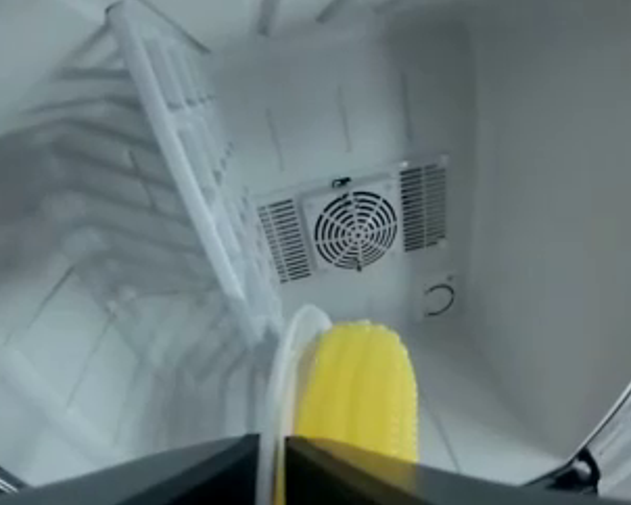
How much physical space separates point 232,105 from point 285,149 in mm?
56

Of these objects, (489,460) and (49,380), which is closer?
(49,380)

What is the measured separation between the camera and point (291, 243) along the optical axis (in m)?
0.307

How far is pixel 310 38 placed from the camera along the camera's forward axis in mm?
219

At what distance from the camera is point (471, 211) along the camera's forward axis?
321 millimetres

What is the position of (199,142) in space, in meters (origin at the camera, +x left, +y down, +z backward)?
(0.045, -0.045, -0.119)

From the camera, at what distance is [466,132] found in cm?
28.0

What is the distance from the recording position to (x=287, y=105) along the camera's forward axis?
9.72 inches

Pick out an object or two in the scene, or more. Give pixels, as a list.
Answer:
- white wire shelf (178, 167)
- corn (358, 397)

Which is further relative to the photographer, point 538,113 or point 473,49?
point 473,49

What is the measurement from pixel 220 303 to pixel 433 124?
27.5 centimetres

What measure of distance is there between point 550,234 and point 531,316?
84 millimetres

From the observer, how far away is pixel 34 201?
19.7cm

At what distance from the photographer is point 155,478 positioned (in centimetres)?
5.9

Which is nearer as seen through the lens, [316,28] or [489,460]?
[316,28]

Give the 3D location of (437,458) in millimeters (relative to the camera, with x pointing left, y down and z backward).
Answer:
(-124, 197, -264)

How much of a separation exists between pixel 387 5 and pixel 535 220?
198 mm

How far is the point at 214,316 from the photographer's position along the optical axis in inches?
13.16
